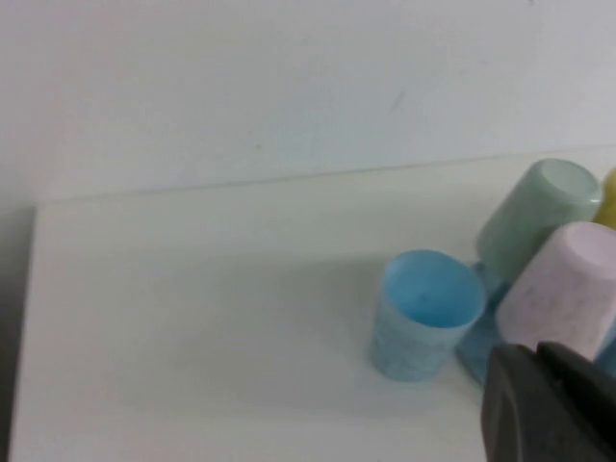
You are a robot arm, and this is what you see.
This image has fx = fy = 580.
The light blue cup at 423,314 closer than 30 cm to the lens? No
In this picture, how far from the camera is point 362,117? 63.5 cm
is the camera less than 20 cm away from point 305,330 No
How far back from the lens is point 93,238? 57.0 cm
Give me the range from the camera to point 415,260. 46.6 cm
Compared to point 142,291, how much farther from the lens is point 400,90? 9.6 cm
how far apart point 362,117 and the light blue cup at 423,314 24.7 cm
